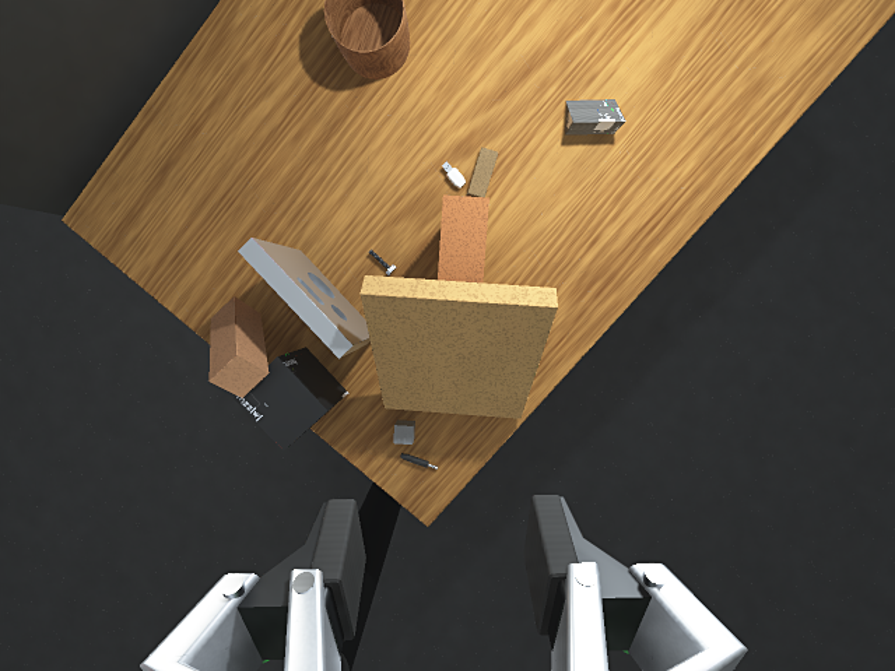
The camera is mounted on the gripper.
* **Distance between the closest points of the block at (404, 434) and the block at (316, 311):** 4.2 in
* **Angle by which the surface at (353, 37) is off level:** 0 degrees
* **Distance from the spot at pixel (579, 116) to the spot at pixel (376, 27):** 10.5 in
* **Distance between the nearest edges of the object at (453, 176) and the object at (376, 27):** 4.9 in
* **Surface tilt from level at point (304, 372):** 90 degrees
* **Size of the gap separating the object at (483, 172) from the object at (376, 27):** 5.5 in
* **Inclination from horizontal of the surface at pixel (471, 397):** 48 degrees
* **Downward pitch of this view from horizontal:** 84 degrees
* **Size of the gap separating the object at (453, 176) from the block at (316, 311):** 7.8 in
